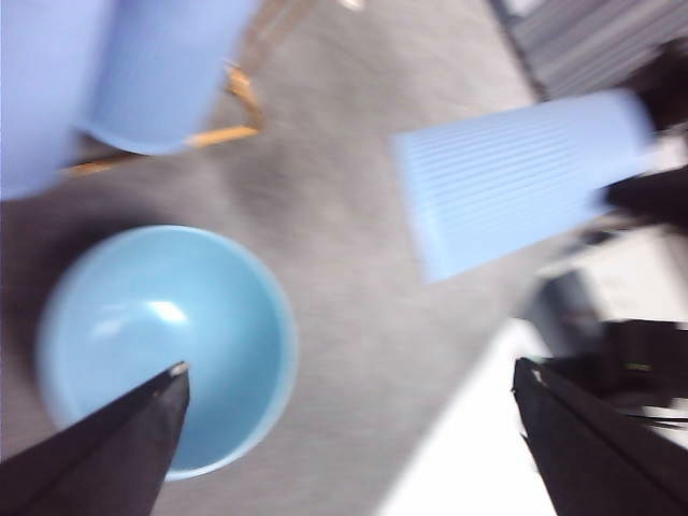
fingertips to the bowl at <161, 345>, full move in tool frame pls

left 0.107m, down 0.070m, forward 0.134m

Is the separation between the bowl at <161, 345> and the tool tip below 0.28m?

yes

